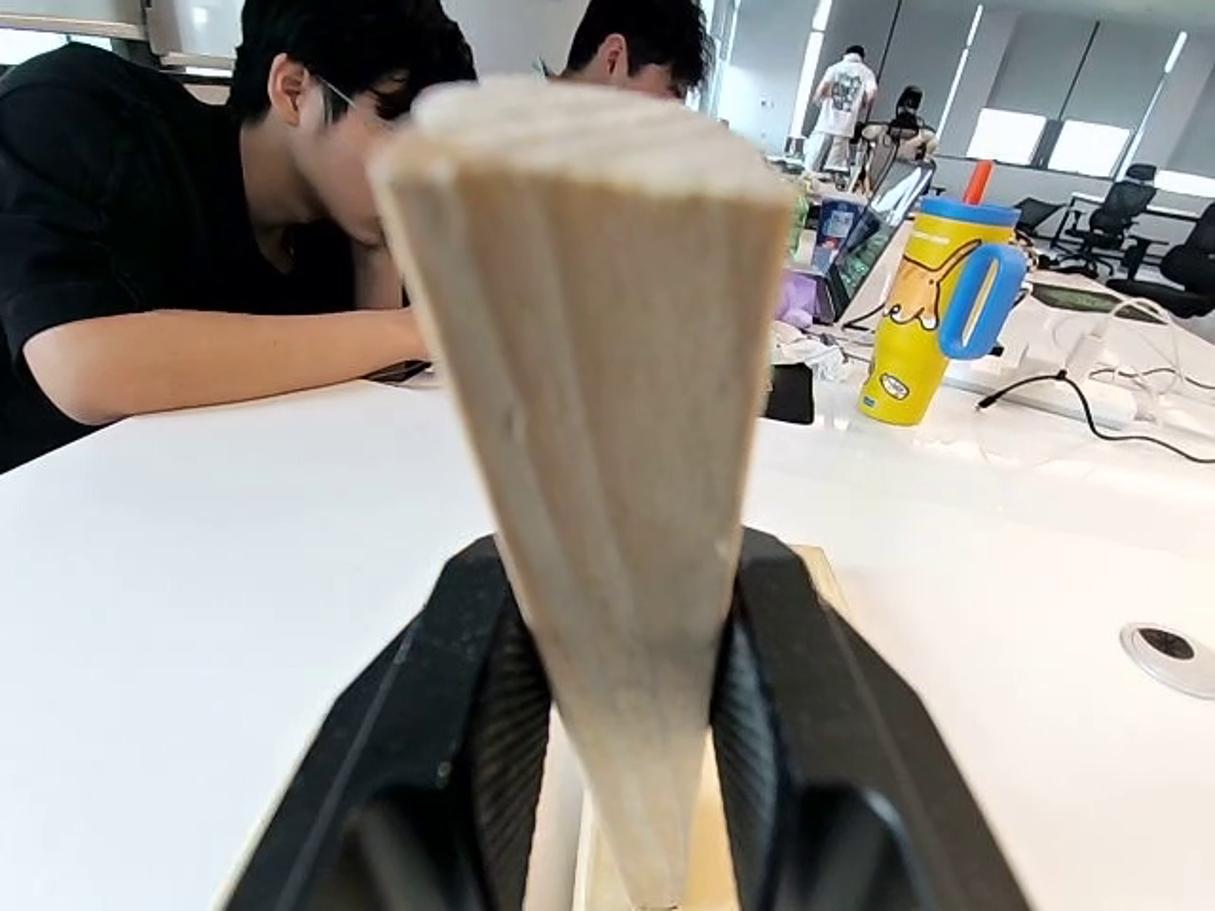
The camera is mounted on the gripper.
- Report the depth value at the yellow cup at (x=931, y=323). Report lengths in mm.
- 544 mm
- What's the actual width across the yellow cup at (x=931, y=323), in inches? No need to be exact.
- 4 in
